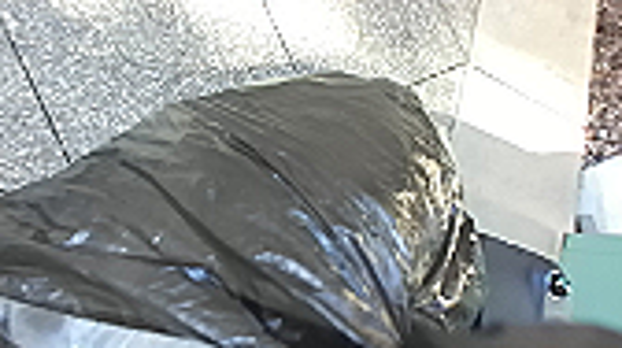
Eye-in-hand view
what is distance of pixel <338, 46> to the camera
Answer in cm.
93.9 centimeters
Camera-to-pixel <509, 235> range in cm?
104.6 centimeters
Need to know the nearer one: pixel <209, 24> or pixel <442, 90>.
pixel <209, 24>
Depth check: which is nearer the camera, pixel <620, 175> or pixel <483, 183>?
pixel <483, 183>
